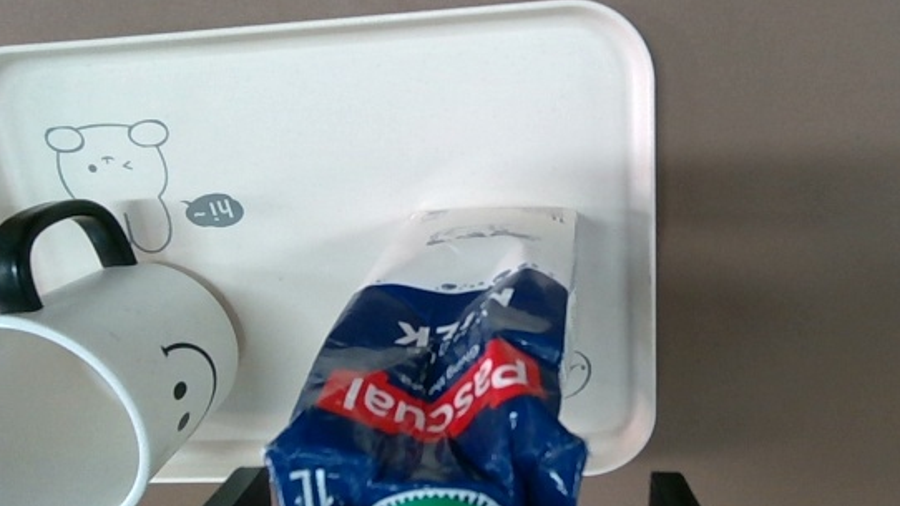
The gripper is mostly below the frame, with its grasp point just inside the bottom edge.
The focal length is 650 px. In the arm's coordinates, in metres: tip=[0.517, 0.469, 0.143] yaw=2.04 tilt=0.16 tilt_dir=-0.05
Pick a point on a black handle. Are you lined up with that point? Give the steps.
Black handle: pixel (9, 259)
Where the gripper would land: (508, 302)
Offset right in the picture ≈ -0.177 m
Offset up in the picture ≈ 0.040 m
Picture right, in the arm's axes = (cos(yaw), sin(yaw)) = (cos(2.04), sin(2.04)) = (-0.452, 0.892)
Picture up, in the arm's axes = (-sin(yaw), cos(yaw)) = (-0.892, -0.452)
Move = offset right * picture right + offset up * picture up = -0.177 * (-0.452, 0.892) + 0.040 * (-0.892, -0.452) = (0.044, -0.176) m
New position = tip + move = (0.517, 0.469) + (0.044, -0.176) = (0.561, 0.293) m
Distance to move = sqrt(0.044^2 + (-0.176)^2) = 0.181 m
Lined up (within 0.02 m)? 0.181 >= 0.02, so no
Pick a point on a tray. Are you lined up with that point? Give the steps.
Tray: pixel (259, 156)
Where the gripper would land: (508, 302)
Offset right in the picture ≈ -0.112 m
Offset up in the picture ≈ 0.069 m
Picture right, in the arm's axes = (cos(yaw), sin(yaw)) = (cos(2.04), sin(2.04)) = (-0.452, 0.892)
Picture up, in the arm's axes = (-sin(yaw), cos(yaw)) = (-0.892, -0.452)
Move = offset right * picture right + offset up * picture up = -0.112 * (-0.452, 0.892) + 0.069 * (-0.892, -0.452) = (-0.011, -0.131) m
New position = tip + move = (0.517, 0.469) + (-0.011, -0.131) = (0.506, 0.338) m
Distance to move = sqrt((-0.011)^2 + (-0.131)^2) = 0.131 m
Lined up (within 0.02 m)? 0.131 >= 0.02, so no
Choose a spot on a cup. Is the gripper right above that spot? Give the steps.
Cup: pixel (57, 408)
Where the gripper would land: (508, 302)
Offset right in the picture ≈ -0.205 m
Offset up in the picture ≈ -0.041 m
Picture right, in the arm's axes = (cos(yaw), sin(yaw)) = (cos(2.04), sin(2.04)) = (-0.452, 0.892)
Picture up, in the arm's axes = (-sin(yaw), cos(yaw)) = (-0.892, -0.452)
Move = offset right * picture right + offset up * picture up = -0.205 * (-0.452, 0.892) + (-0.041) * (-0.892, -0.452) = (0.129, -0.164) m
New position = tip + move = (0.517, 0.469) + (0.129, -0.164) = (0.646, 0.305) m
Distance to move = sqrt(0.129^2 + (-0.164)^2) = 0.209 m
Lined up (within 0.02 m)? 0.209 >= 0.02, so no
